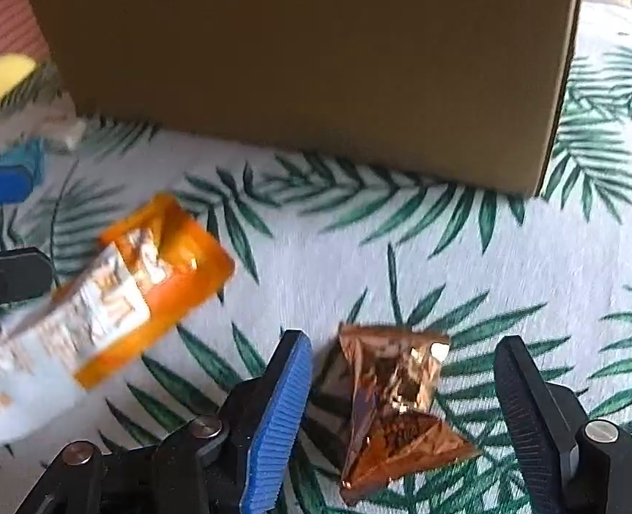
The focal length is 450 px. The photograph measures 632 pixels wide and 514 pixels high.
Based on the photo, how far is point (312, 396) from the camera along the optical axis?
0.137 m

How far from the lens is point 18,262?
0.130 meters

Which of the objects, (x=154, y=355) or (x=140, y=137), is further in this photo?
(x=140, y=137)

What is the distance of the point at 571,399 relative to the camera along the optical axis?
8.0 centimetres

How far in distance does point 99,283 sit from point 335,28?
0.414ft

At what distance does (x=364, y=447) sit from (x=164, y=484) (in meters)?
0.055

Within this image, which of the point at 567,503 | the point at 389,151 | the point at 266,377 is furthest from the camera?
the point at 389,151

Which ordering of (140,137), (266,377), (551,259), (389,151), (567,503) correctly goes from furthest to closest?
(140,137) > (389,151) > (551,259) > (266,377) > (567,503)

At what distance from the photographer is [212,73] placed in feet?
0.629

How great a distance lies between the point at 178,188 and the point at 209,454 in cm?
15.8

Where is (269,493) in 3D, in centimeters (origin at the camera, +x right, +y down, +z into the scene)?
(-1.1, 4.6, 8.0)

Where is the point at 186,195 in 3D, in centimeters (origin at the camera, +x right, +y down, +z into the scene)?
(-6.2, -2.8, 20.7)

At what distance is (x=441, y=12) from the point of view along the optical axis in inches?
4.78

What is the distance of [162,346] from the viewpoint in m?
0.158

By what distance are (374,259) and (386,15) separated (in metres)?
0.087

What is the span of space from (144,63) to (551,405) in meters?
0.227

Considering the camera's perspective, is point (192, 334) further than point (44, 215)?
No

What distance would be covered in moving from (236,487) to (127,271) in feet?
0.362

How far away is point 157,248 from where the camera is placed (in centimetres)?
16.8

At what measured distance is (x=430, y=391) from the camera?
119mm

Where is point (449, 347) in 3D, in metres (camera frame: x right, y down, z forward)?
(0.042, 0.030, 0.138)

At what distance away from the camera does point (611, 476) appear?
2.21 inches

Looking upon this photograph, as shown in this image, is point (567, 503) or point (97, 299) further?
point (97, 299)
